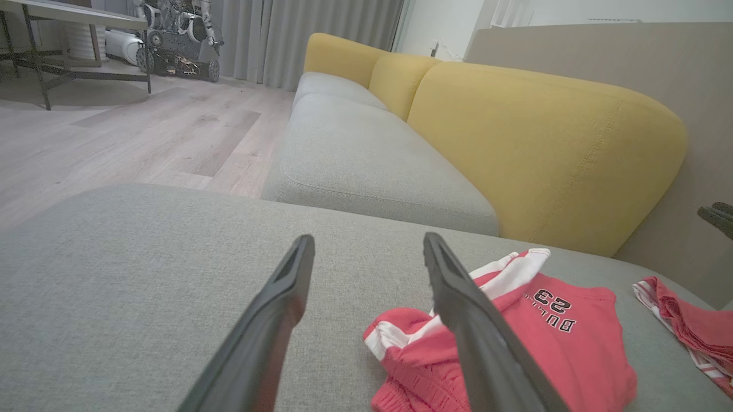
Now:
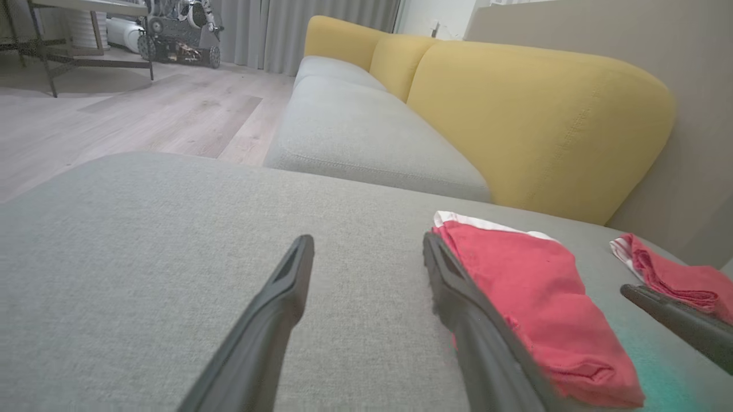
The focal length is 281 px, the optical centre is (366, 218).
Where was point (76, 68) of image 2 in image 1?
[72, 80]
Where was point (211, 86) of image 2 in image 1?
[210, 100]
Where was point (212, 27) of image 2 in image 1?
[212, 42]
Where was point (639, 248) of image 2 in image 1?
[665, 293]
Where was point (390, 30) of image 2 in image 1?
[389, 47]
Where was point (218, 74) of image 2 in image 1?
[217, 88]
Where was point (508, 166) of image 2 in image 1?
[516, 194]
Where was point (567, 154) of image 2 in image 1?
[579, 185]
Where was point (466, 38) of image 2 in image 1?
[466, 58]
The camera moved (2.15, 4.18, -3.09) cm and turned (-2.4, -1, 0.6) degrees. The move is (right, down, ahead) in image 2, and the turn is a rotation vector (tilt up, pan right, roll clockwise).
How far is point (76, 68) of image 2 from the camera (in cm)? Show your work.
In image 1: (72, 80)
Lens distortion: too large to triangulate
Estimated depth ≈ 176.0 cm
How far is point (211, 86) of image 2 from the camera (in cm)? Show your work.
In image 1: (210, 100)
Lens distortion: small
Corrected for the turn = (210, 100) rotated by (2.4, 1, -0.6) degrees = (212, 89)
Disparity in y = 89 − 86 = 3 px, too small to triangulate
Estimated depth ≈ 213.6 cm
